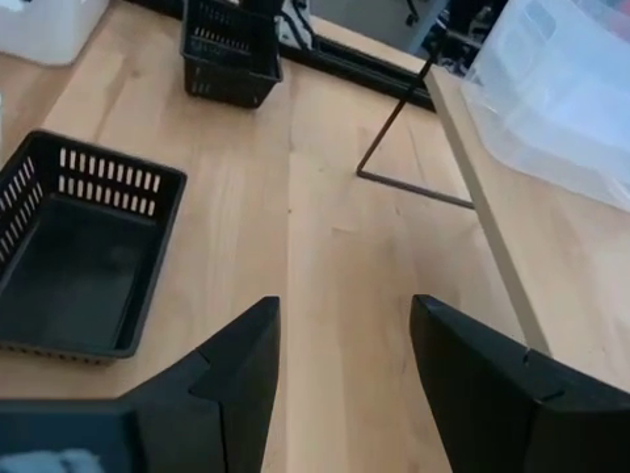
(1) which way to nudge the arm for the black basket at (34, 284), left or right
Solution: left
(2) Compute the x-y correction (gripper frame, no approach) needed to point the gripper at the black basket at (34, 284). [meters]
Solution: left by 0.192 meters, then down by 0.073 meters
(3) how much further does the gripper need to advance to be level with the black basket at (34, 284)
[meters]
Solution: 0.160 meters
